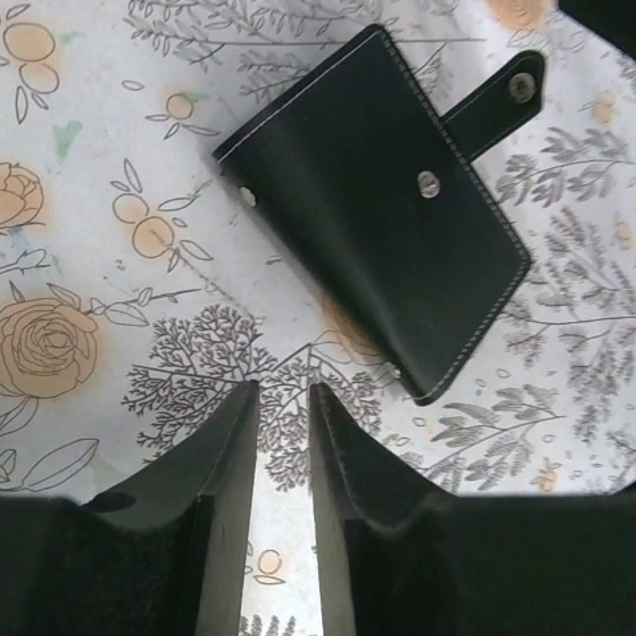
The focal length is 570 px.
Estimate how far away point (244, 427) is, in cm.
11.9
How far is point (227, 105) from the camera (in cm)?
18.0
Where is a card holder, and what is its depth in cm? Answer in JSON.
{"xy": [346, 159], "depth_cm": 17.5}
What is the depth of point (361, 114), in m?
0.179
